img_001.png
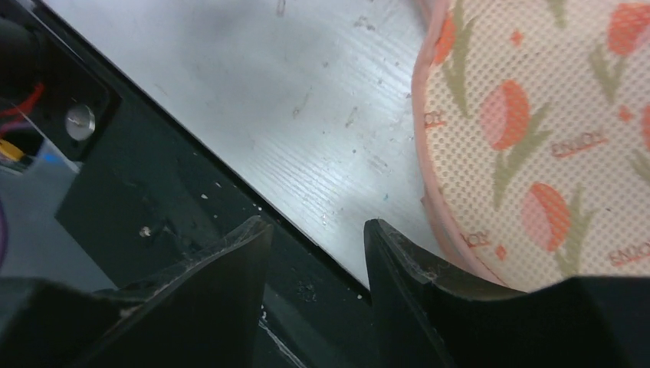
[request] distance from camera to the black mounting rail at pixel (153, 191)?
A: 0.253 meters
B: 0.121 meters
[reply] A
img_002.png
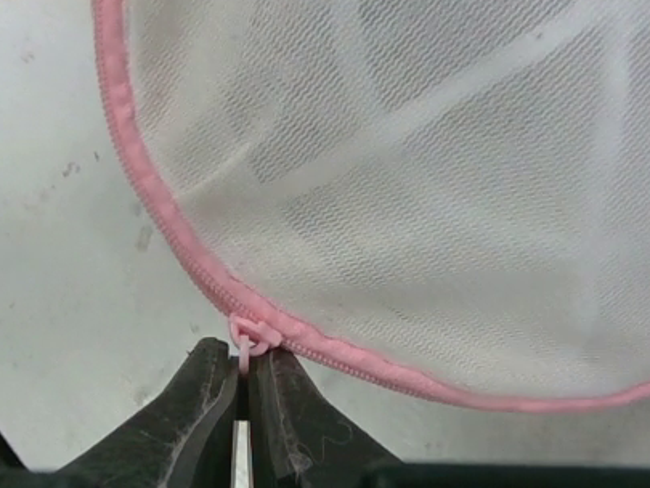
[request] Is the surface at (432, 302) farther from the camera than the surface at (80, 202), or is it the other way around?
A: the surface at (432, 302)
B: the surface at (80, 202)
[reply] B
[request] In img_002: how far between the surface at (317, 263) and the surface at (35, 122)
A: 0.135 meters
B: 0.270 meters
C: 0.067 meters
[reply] B
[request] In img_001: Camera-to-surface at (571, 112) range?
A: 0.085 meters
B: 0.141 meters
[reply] B
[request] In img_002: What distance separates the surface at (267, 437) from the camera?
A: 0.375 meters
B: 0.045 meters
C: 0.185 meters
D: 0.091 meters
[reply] D
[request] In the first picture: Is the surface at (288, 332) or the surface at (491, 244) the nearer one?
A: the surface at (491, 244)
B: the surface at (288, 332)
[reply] A
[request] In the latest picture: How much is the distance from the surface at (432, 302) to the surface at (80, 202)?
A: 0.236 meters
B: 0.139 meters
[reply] A
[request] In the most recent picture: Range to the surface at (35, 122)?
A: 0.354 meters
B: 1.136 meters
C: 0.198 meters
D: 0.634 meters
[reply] A
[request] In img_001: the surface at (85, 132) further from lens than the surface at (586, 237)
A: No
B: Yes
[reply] B
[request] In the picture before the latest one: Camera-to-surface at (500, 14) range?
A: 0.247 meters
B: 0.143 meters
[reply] B
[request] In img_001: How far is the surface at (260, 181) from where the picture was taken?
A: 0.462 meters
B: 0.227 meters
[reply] B
